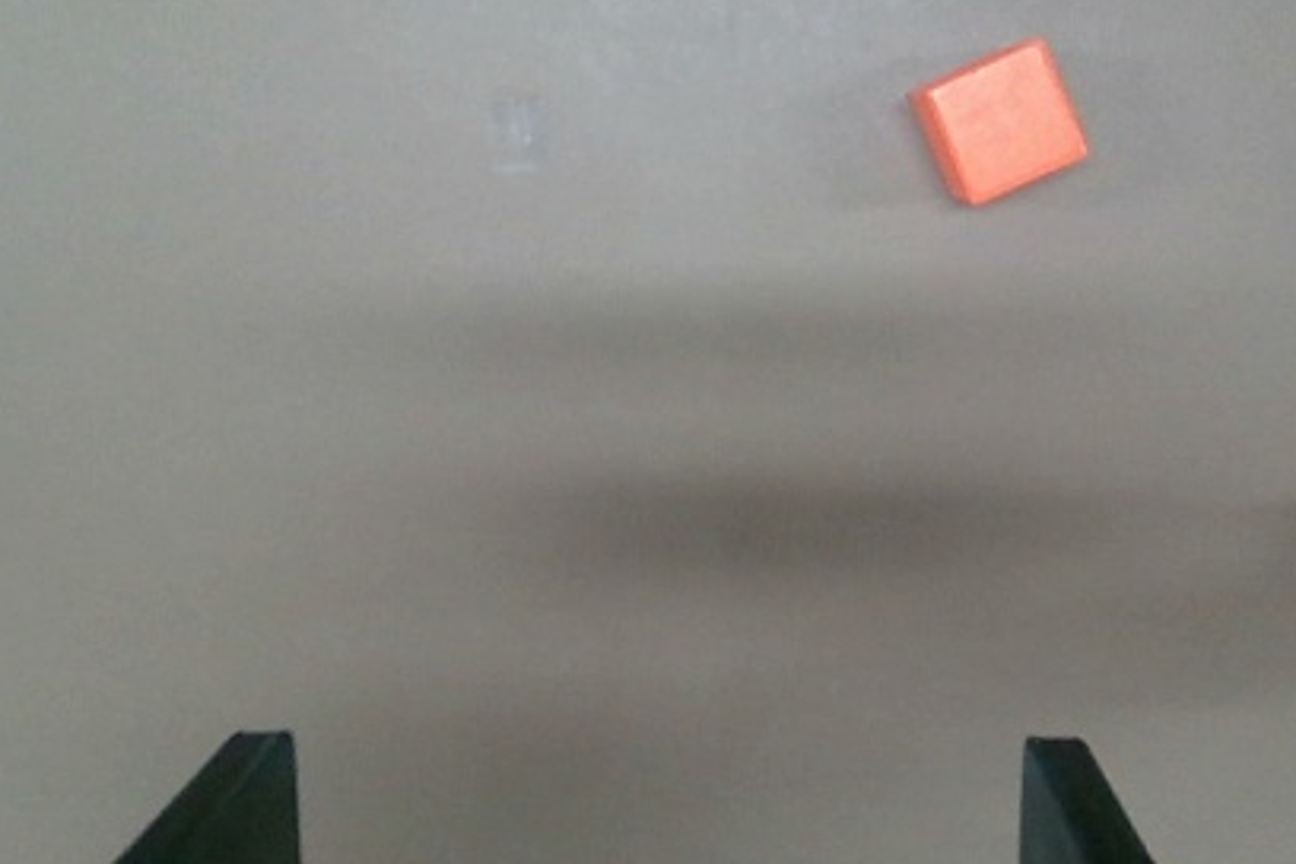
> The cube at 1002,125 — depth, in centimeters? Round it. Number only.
48
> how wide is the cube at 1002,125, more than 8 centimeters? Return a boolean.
False
